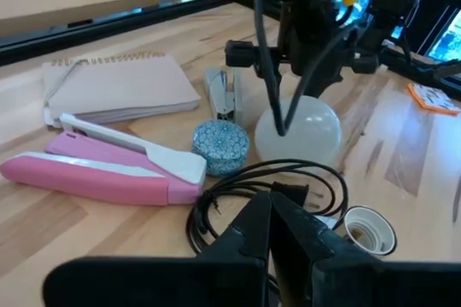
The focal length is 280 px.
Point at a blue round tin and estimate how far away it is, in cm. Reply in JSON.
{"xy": [221, 146], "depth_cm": 28.1}
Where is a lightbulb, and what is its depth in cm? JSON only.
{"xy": [299, 129], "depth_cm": 30.2}
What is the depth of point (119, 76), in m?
0.38
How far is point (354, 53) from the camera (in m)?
0.27
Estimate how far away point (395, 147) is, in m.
0.41
